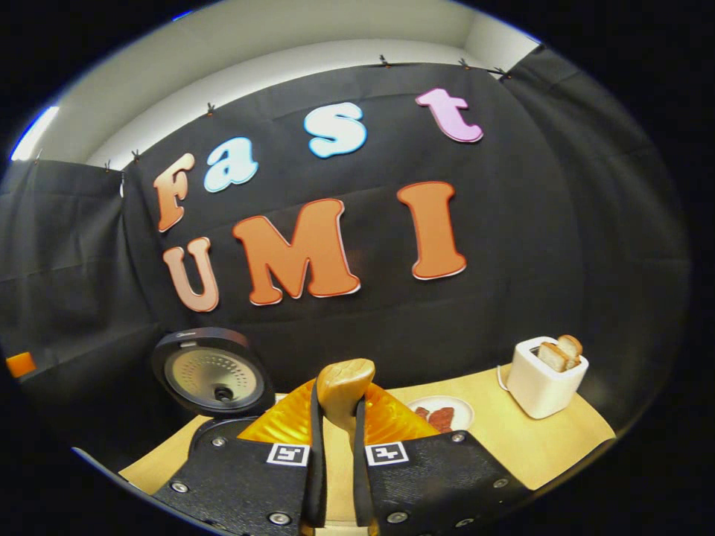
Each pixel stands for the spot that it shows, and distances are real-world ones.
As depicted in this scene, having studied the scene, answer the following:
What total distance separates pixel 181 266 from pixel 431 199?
94.0 cm

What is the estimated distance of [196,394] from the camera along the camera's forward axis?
329mm

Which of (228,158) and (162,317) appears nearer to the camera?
(228,158)

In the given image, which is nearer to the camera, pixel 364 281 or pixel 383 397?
pixel 383 397

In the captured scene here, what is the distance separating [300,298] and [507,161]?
85.1 centimetres

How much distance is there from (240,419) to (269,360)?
401mm

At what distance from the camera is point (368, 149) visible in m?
0.638

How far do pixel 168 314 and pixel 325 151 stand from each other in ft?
3.347

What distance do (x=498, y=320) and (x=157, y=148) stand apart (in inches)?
65.23

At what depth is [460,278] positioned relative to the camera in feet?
2.165

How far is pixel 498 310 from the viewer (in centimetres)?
65.5

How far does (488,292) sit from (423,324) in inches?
9.26

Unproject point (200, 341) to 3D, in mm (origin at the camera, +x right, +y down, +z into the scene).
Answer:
(-245, 132, 299)

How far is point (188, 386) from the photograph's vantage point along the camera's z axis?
319 mm

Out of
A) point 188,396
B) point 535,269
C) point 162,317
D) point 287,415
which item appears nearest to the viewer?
point 287,415

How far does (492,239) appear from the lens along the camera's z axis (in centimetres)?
63.4

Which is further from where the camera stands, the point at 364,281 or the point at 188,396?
the point at 364,281

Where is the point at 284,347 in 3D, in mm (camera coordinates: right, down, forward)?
(-241, 305, 736)

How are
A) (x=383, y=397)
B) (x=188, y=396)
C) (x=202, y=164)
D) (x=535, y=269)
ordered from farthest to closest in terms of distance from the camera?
(x=202, y=164) → (x=535, y=269) → (x=188, y=396) → (x=383, y=397)

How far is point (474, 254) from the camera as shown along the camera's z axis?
2.123 feet

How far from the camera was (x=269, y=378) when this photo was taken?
0.374 m

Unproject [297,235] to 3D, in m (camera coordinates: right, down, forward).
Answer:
(-0.175, -0.109, 0.677)

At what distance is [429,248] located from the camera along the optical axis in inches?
25.96
